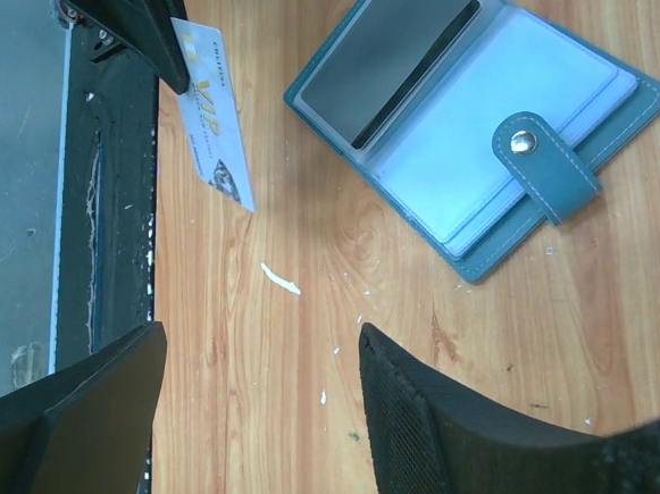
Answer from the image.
If the picture loses rows of pixels from its bottom, does the small white scrap at [278, 281] outlast the white VIP credit card at [208, 107]? no
If the white VIP credit card at [208, 107] is the target, which direction of camera turn would correct the aim, left or right? left
If this picture were rotated 90 degrees clockwise, which of the white VIP credit card at [208, 107] or the small white scrap at [278, 281] would be further left? the small white scrap
